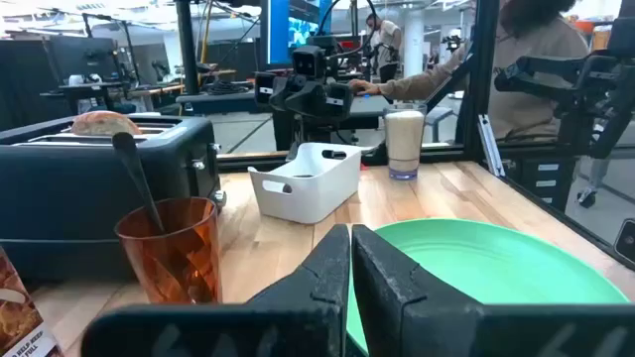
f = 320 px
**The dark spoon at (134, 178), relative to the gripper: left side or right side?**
Left.

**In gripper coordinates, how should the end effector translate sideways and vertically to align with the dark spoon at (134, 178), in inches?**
It's 7.9 in to the left and 2.1 in down in the gripper's frame.

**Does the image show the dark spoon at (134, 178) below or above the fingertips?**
In the image, the dark spoon at (134, 178) is above the fingertips.

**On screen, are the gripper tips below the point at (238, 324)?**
No.

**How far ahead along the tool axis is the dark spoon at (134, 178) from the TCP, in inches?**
Around 8.3 in to go.

